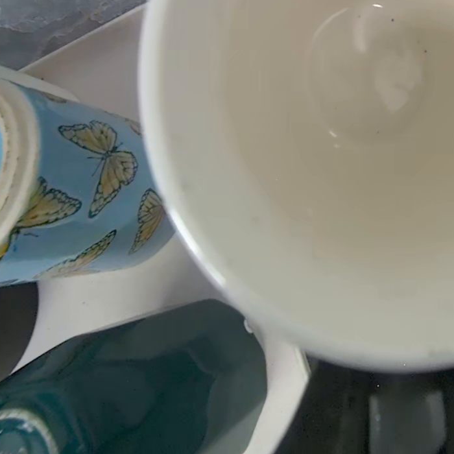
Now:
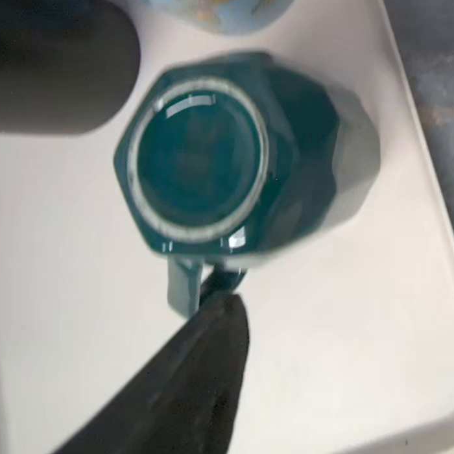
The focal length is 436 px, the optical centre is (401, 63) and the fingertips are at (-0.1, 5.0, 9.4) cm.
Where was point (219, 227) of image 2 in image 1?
out of view
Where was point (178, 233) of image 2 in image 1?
out of view
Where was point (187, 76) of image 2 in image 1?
out of view
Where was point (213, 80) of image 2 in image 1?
[15, 412]
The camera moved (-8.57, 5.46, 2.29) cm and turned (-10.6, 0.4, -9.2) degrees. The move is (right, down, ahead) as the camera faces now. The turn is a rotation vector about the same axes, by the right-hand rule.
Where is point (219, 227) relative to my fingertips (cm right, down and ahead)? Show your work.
In image 1: out of view, so can't triangulate
Estimated depth ≈ 13.2 cm
Right of the camera ≈ -5.5 cm
Down from the camera ≈ 4.7 cm
From the fingertips = (right, down, depth) - fingertips = (-5.5, 4.7, 13.2) - (-0.1, 5.0, 9.4) = (-5.4, -0.3, 3.8) cm
Between the fingers? no
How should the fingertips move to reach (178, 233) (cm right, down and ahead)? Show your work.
In image 1: out of view, so can't triangulate
Estimated depth ≈ 13.3 cm
Right of the camera ≈ -6.8 cm
Down from the camera ≈ 4.9 cm
From the fingertips = (right, down, depth) - fingertips = (-6.8, 4.9, 13.3) - (-0.1, 5.0, 9.4) = (-6.7, -0.1, 3.9) cm
Between the fingers? no
